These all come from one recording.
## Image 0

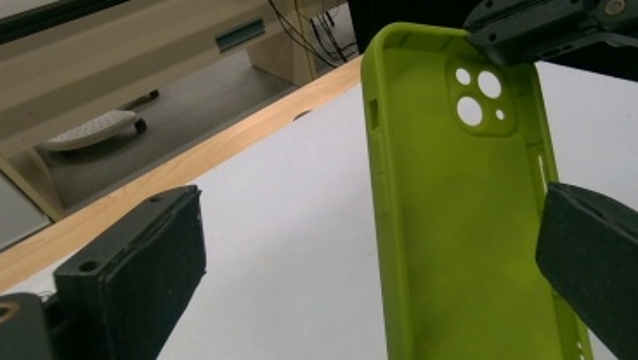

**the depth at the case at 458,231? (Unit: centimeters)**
13.4cm

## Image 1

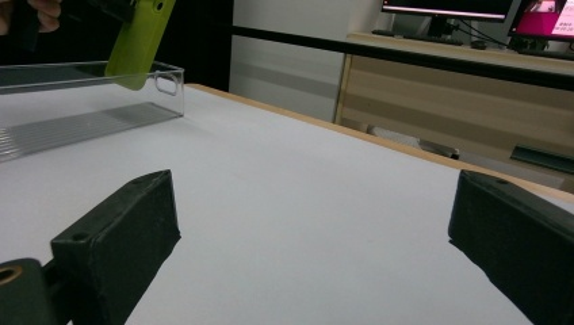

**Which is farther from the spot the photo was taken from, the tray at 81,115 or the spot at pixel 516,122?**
the spot at pixel 516,122

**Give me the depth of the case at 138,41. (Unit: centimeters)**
39.7cm

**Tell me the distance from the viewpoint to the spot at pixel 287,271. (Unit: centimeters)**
20.8cm

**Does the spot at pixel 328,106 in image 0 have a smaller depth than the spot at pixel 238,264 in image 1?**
no

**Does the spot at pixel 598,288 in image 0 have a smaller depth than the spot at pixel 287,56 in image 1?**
yes

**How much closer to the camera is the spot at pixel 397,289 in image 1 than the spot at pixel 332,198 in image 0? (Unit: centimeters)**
15.5cm

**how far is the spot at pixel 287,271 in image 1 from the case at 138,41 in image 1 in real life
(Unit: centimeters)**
36.7cm

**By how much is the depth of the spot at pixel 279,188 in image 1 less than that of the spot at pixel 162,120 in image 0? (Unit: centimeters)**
155.7cm

